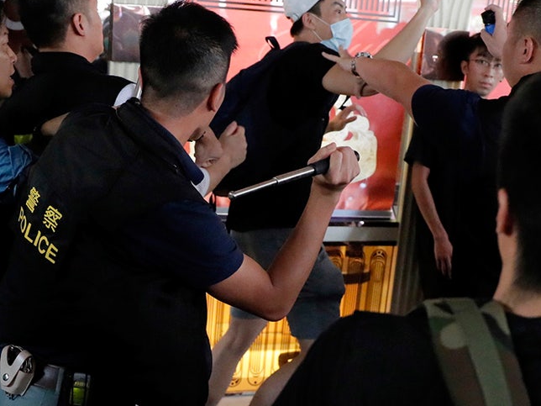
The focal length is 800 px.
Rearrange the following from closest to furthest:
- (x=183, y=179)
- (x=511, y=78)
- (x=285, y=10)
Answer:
(x=183, y=179), (x=511, y=78), (x=285, y=10)

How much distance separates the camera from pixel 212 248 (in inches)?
65.3

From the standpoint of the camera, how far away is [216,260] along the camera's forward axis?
5.48ft

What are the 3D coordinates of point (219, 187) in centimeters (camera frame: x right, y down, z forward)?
(-19, -6, 301)

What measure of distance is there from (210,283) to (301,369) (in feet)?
2.33

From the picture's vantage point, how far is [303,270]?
1.83 metres

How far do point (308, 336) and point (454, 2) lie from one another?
152 cm

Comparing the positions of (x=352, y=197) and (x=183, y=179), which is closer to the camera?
(x=183, y=179)

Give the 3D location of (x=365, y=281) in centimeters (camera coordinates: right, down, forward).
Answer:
(42, 35, 357)

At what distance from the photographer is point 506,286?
39.1 inches

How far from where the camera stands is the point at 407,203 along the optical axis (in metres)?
3.52

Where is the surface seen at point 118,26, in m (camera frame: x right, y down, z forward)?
(-0.56, -0.65, 2.99)

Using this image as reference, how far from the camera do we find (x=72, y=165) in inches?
66.8

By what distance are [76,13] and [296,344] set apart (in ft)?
5.62

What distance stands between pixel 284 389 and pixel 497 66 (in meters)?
2.61

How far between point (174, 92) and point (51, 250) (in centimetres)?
44

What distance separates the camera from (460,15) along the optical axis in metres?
3.35

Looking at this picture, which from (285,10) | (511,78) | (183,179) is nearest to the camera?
(183,179)

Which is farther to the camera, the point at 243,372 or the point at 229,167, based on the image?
the point at 243,372

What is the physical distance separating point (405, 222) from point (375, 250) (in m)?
0.19

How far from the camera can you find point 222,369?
3089mm

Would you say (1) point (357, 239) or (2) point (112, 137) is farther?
(1) point (357, 239)

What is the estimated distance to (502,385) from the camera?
0.86m
